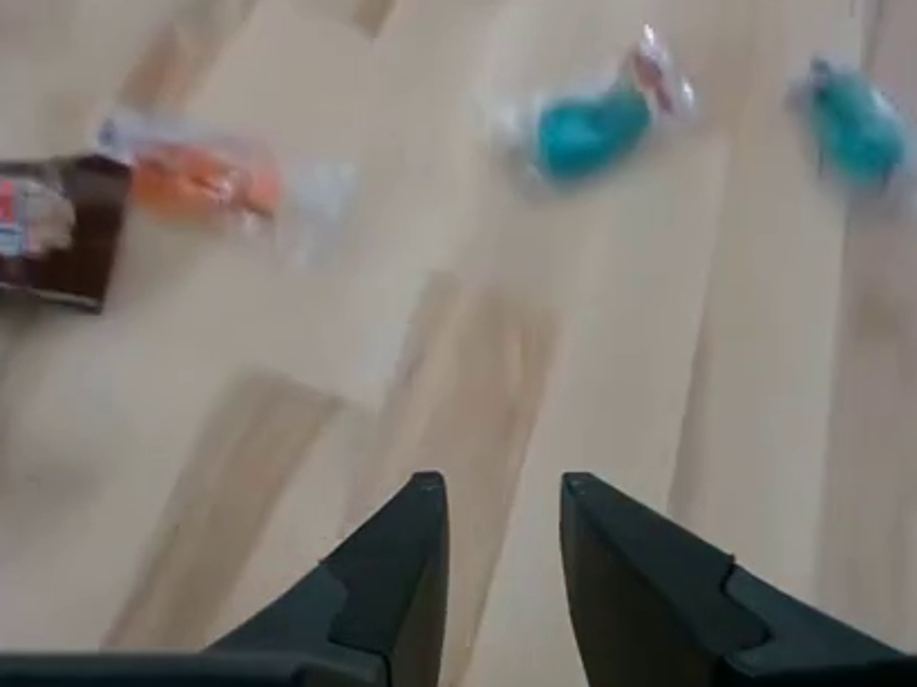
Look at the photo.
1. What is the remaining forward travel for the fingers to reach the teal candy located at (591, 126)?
Roughly 6 inches.
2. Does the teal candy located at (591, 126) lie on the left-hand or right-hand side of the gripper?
My answer: right.
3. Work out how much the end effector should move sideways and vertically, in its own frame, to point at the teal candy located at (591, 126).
Go 2 inches right and 2 inches up.
